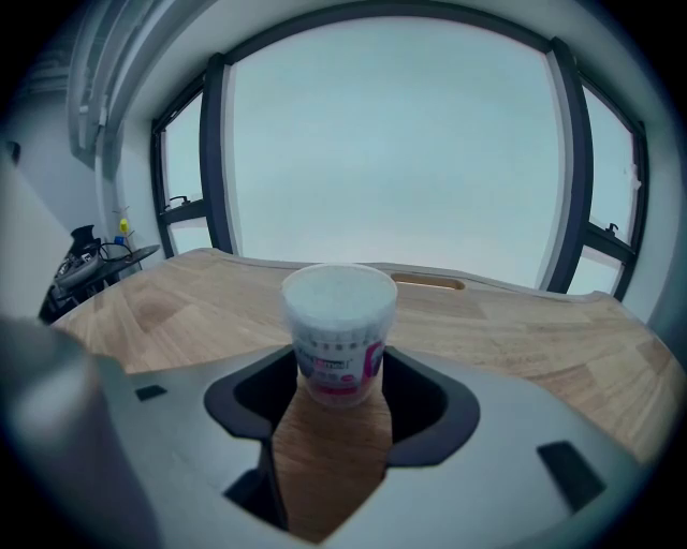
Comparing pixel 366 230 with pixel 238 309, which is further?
pixel 366 230

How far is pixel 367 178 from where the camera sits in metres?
0.548

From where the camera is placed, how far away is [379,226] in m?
0.608

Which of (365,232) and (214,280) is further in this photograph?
(365,232)

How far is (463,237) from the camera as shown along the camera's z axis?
0.523 metres

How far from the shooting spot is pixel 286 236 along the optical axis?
0.747 m

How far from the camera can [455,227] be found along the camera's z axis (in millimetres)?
520

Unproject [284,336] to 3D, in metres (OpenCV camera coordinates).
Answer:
(-0.054, 0.065, 0.146)

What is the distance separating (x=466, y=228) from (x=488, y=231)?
0.098 m

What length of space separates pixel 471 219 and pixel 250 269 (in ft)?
2.342

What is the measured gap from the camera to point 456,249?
0.548m

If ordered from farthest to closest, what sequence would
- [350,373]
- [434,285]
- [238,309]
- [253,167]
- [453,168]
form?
[253,167], [453,168], [434,285], [238,309], [350,373]

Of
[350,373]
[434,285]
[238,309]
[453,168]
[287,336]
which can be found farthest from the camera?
[453,168]

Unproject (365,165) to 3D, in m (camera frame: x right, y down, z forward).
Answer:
(0.091, -0.382, 0.531)

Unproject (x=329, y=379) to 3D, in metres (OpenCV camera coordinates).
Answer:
(-0.006, 0.055, 0.071)

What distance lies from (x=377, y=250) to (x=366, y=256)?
54 millimetres

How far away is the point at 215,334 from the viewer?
0.460 ft

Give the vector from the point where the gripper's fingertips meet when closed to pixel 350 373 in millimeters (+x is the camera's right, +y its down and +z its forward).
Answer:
(12, -3, -37)

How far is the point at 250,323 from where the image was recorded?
0.159m

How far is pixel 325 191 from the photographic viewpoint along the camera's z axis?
61.1 centimetres

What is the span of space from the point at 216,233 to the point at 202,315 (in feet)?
2.592

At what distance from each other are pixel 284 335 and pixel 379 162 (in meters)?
0.612

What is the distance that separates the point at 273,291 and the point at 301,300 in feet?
0.557

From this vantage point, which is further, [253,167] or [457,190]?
[253,167]

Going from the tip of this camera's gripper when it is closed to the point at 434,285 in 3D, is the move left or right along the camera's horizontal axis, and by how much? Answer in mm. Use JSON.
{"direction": "right", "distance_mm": 159}

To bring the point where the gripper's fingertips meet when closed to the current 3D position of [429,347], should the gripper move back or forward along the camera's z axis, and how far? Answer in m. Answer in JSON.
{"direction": "forward", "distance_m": 0.022}

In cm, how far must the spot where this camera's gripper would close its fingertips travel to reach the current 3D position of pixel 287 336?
6.1
